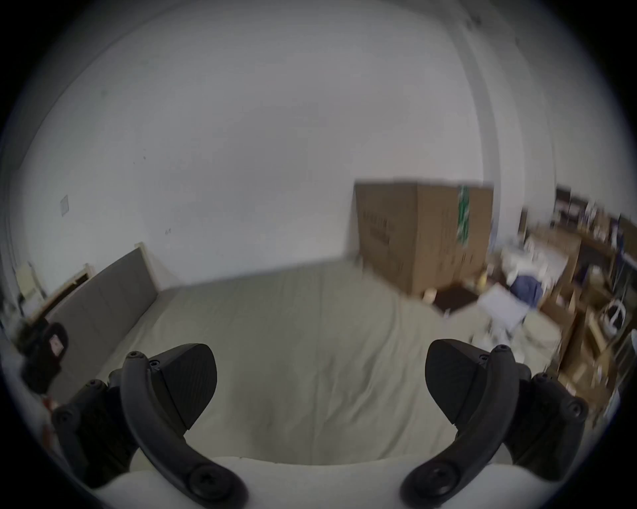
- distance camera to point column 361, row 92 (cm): 91
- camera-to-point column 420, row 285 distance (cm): 74
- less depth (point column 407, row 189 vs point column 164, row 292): point column 407, row 189
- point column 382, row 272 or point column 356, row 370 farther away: point column 382, row 272
